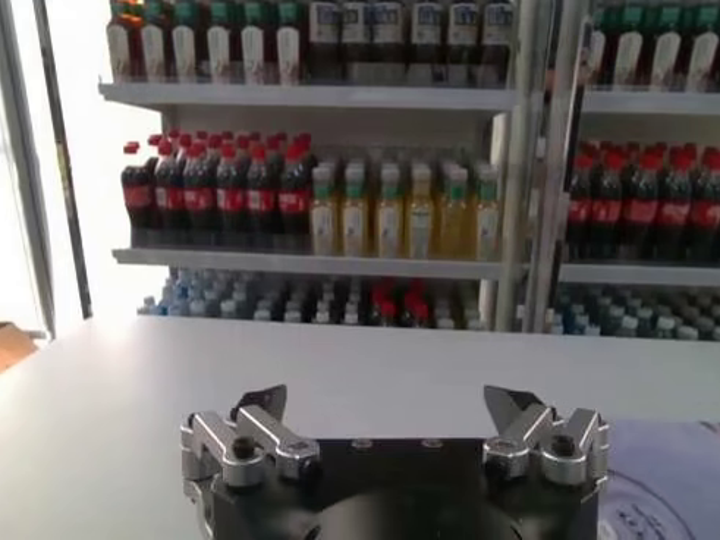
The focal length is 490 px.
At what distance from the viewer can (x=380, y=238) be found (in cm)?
107.7

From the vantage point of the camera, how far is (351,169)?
3.473ft

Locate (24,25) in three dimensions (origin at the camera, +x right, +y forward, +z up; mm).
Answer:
(-1128, 1617, 818)

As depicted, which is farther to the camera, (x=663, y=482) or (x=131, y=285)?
(x=131, y=285)

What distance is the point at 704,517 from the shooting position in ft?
0.99

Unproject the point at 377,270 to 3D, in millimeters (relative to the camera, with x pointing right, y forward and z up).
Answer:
(38, 1069, -2)

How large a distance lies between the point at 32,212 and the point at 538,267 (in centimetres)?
180.1

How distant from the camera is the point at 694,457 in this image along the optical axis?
358 millimetres

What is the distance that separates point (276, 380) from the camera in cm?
45.0

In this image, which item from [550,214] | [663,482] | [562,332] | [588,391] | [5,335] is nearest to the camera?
[663,482]

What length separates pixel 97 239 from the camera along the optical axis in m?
1.80

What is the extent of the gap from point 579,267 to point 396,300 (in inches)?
16.53

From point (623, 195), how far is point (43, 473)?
3.656ft

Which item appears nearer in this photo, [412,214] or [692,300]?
[412,214]

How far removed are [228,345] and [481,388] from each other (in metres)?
0.26

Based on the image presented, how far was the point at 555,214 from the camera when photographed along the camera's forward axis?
918mm

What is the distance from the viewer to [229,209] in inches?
42.20

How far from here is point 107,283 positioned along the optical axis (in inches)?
73.00

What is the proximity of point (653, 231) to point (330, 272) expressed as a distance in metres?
0.71

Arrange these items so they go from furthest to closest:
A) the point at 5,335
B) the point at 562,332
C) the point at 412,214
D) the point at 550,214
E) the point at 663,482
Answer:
1. the point at 5,335
2. the point at 562,332
3. the point at 412,214
4. the point at 550,214
5. the point at 663,482

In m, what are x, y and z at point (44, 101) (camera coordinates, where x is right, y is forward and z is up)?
(-1.116, 1.701, 0.593)

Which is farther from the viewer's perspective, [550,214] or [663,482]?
[550,214]

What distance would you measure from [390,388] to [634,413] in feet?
0.69
